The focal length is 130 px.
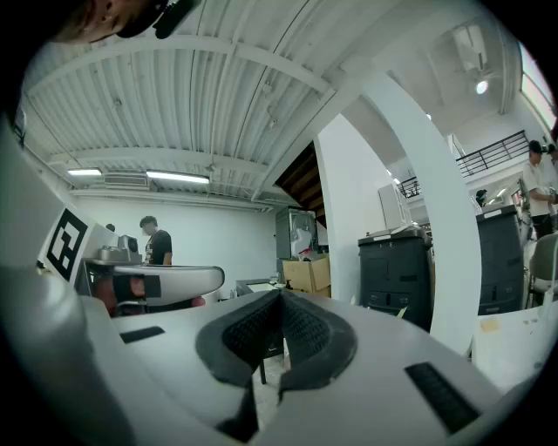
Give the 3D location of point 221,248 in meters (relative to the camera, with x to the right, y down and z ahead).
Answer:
(-1.509, 0.584, 3.136)

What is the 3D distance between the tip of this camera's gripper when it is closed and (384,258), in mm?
1051

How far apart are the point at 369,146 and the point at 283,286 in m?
3.32

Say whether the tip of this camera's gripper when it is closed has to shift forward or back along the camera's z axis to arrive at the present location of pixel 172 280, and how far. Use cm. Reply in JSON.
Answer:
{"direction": "back", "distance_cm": 2.4}

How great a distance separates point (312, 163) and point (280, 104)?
103.9 centimetres

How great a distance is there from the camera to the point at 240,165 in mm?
2138

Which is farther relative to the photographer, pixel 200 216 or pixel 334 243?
pixel 200 216

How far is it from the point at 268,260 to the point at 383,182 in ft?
11.05

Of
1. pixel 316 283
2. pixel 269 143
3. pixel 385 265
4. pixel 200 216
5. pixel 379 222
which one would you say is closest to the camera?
pixel 385 265

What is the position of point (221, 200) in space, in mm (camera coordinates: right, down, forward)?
(-1473, -625, 3104)

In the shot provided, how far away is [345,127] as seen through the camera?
2.01 m

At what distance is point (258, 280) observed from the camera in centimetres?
177.4

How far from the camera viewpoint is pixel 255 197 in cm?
310.0

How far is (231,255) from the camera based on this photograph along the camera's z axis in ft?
10.52

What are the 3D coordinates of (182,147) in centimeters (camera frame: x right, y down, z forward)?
(-161.7, -129.1, 168.4)

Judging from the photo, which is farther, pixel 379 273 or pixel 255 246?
pixel 255 246

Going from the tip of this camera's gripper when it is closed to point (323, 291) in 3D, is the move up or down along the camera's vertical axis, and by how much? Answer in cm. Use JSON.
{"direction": "down", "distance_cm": 55.5}

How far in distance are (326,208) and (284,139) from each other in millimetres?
1285

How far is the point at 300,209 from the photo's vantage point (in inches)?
85.14

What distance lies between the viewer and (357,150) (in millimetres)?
1952

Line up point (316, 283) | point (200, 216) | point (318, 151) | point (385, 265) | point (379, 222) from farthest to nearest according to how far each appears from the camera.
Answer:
point (200, 216)
point (379, 222)
point (318, 151)
point (316, 283)
point (385, 265)

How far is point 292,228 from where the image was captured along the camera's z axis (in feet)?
6.59

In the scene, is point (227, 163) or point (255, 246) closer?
point (227, 163)

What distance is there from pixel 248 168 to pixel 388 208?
2464 millimetres

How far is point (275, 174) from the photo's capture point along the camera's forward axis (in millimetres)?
2294

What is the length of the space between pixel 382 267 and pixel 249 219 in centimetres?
332.7

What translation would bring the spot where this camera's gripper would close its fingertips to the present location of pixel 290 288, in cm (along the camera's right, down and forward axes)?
(10.4, 55.2, 108.0)
